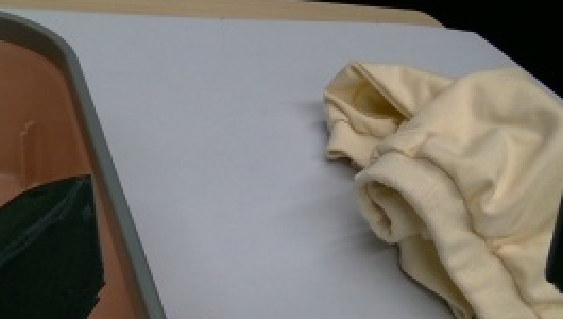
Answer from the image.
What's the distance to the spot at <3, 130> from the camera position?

Its depth is about 22.5 cm.

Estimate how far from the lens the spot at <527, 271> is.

It's about 23.4 cm away.

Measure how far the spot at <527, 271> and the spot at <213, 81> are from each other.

Estimated: 25.2 cm.

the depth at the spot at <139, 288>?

Looks like 12.3 cm.

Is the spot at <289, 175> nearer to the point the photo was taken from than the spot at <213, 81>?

Yes.

